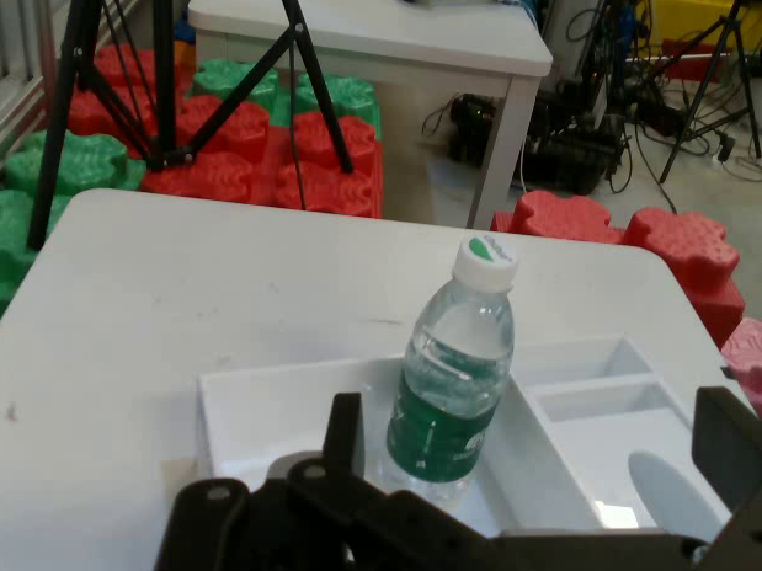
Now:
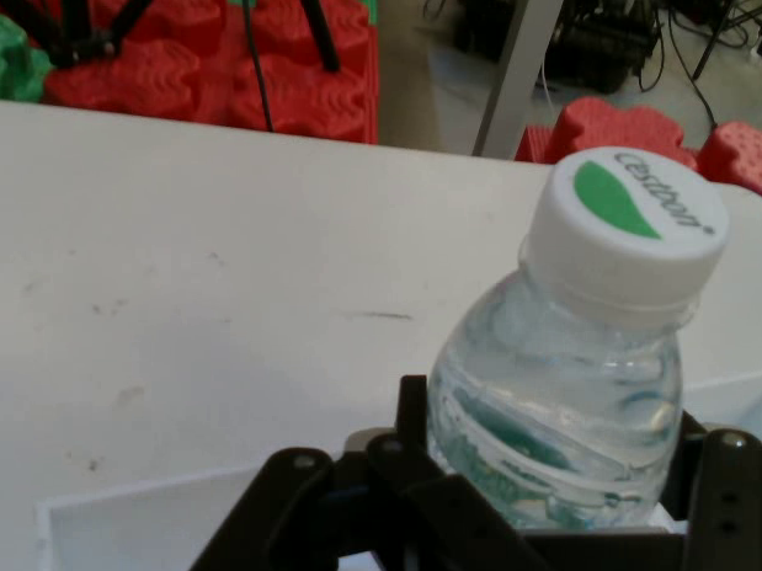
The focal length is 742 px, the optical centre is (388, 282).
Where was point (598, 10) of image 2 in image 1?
[572, 126]
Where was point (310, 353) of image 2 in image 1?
[336, 342]
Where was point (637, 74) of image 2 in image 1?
[608, 179]
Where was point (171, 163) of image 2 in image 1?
[241, 229]
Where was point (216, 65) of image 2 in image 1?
[261, 170]
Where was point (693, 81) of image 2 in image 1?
[660, 184]
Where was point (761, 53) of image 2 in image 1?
[721, 160]
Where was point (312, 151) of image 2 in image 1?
[335, 223]
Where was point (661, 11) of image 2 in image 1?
[628, 126]
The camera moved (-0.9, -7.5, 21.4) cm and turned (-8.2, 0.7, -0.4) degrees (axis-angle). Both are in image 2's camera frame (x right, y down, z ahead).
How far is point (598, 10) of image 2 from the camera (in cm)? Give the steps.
Match in image 1: (572, 126)
Lens distortion: small
Without the rotation = (572, 126) rotated by (8.2, -0.7, 0.4) degrees = (571, 13)
Shift in x = 571 - 598 = -27 px
Pixels from centre = 571 - 388 = 183 px
Depth = (focal length * move right - pixels from centre * move ahead) / shift = (742 * (-0.9) - 183 * 21.4) / (-27) = (-667.8 - 3916.2) / (-27) = -4584 / (-27) = 169.8 cm
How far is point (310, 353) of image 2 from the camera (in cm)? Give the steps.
Match in image 1: (336, 342)
Lens distortion: small
Without the rotation = (336, 342) rotated by (8.2, -0.7, 0.4) degrees = (327, 235)
Shift in y = 235 - 353 = -118 px
Pixels from centre = 235 - 282 = -47 px
Depth = (focal length * move down - pixels from centre * move ahead) / shift = (742 * (-7.5) - (-47) * 21.4) / (-118) = (-5565 - (-1005.8)) / (-118) = -4559.2 / (-118) = 38.6 cm
